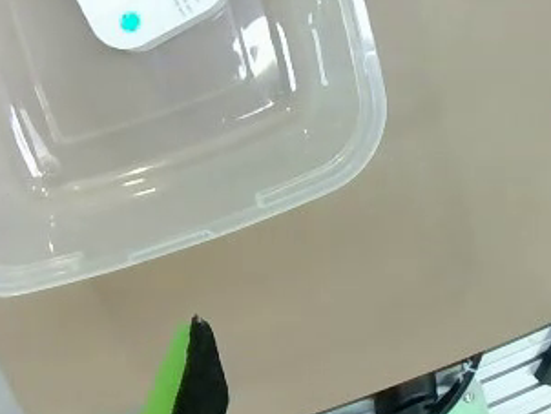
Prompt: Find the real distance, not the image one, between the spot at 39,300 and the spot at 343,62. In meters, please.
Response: 0.229 meters

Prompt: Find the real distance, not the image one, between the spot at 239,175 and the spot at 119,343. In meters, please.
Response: 0.125 meters

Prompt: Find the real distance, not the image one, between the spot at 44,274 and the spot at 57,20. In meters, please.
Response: 0.147 meters

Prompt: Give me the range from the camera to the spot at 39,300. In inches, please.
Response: I'd estimate 14.7 inches.

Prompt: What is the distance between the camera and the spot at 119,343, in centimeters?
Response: 38.5 centimeters.

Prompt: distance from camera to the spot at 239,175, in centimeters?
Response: That's 36.7 centimeters.

